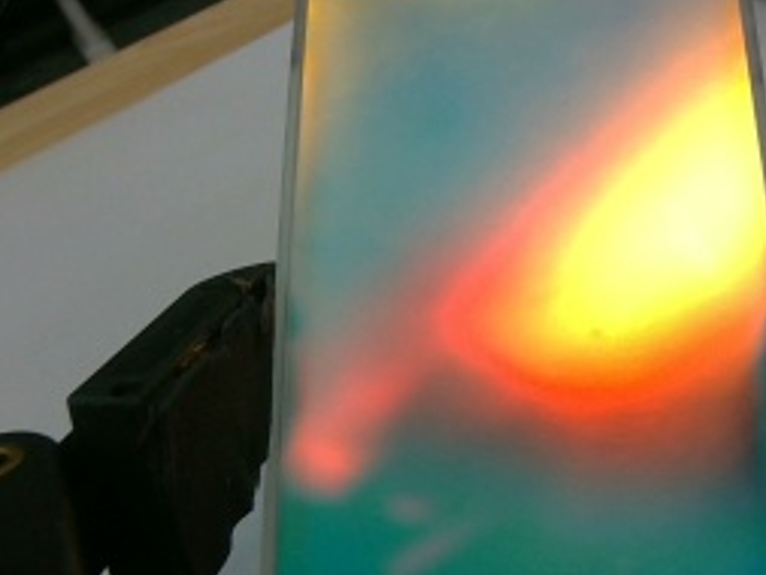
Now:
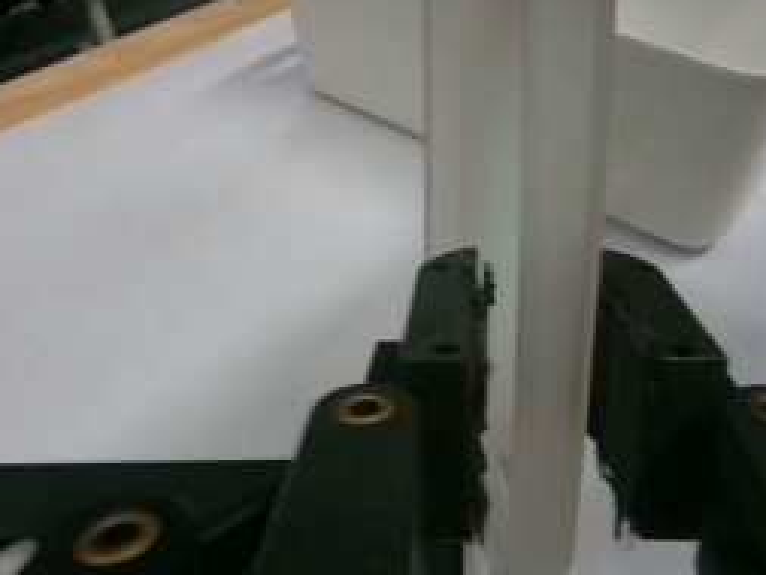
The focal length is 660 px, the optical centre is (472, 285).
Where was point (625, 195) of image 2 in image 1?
out of view
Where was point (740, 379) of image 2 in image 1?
out of view
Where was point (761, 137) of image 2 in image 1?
out of view
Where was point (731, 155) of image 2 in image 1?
out of view
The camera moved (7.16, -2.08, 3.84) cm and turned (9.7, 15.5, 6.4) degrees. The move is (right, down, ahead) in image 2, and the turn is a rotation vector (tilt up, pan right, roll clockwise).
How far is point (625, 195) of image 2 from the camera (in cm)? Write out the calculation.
Same point in image 1: out of view, so can't triangulate
Depth: about 30.3 cm
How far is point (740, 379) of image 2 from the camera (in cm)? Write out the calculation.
Same point in image 1: out of view, so can't triangulate
Depth: about 25.7 cm
